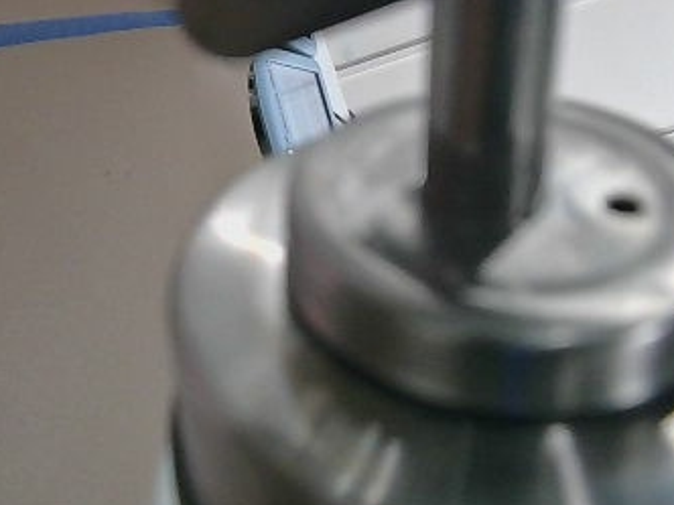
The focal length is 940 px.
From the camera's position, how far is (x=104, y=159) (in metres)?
0.465

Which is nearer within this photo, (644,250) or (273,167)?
(644,250)

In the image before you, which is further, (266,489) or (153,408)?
(153,408)

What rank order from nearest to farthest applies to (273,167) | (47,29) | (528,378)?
(528,378), (273,167), (47,29)

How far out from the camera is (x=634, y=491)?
10.0cm

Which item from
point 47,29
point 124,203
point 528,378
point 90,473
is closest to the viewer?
point 528,378

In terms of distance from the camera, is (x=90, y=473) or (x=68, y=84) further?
(x=68, y=84)

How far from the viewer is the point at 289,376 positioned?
110 mm

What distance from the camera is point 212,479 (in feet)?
0.368

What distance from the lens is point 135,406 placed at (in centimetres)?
43.9

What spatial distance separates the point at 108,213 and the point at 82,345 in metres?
0.074

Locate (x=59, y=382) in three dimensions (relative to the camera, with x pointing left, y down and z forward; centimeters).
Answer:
(11.2, 5.2, 38.8)

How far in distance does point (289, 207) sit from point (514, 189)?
29mm

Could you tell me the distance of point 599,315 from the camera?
0.100 metres

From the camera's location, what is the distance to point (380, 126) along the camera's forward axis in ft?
0.413

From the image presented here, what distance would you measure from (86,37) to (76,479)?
8.70 inches

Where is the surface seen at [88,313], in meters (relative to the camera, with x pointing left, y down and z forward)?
(0.110, 0.027, 0.420)

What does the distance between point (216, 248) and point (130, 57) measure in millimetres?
417

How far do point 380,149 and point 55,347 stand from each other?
0.300 metres

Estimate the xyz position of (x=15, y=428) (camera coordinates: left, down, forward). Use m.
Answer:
(0.119, 0.065, 0.356)

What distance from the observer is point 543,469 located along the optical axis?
0.329 feet

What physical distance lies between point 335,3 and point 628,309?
0.045 metres

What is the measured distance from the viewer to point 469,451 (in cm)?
10.2
